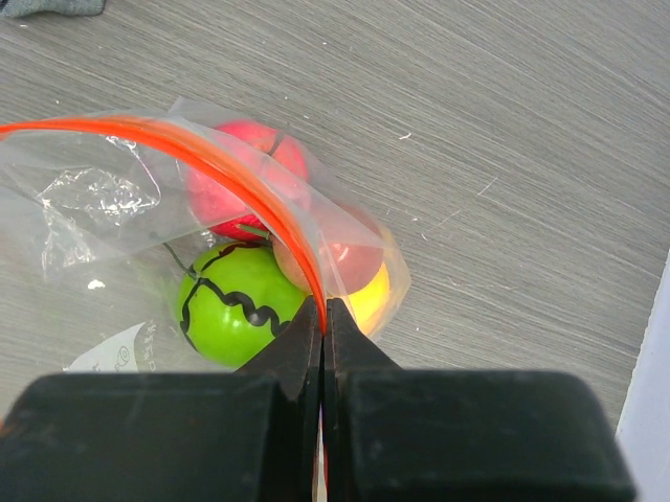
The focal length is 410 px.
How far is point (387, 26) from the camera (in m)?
0.350
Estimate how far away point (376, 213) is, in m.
0.350
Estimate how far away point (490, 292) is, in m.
0.381
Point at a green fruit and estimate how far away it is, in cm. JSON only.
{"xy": [236, 304], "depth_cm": 23.7}
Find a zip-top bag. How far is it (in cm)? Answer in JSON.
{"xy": [94, 199], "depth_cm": 28.0}
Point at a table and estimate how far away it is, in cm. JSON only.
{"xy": [503, 126], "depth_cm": 38.2}
